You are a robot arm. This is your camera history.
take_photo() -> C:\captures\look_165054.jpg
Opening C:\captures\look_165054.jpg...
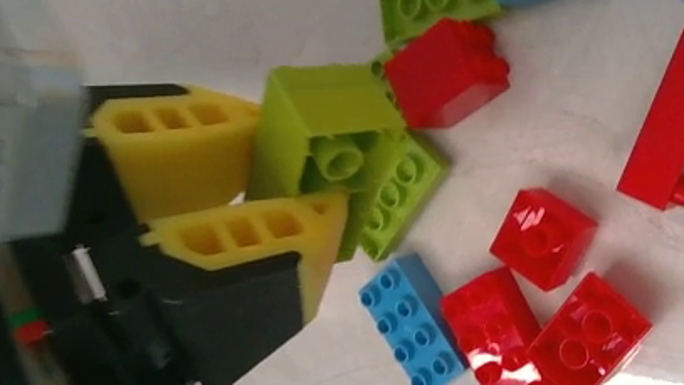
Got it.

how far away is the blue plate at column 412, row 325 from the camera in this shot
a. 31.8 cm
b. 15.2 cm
a
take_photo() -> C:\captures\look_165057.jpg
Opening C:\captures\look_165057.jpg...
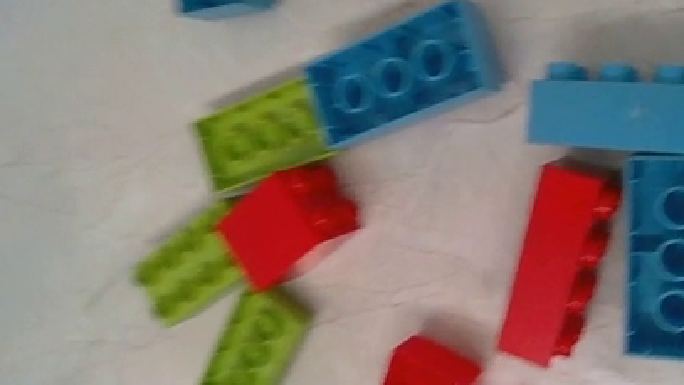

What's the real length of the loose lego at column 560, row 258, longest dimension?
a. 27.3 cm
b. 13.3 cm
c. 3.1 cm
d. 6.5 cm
d
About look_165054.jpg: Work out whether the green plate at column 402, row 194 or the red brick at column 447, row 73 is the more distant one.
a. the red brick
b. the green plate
b
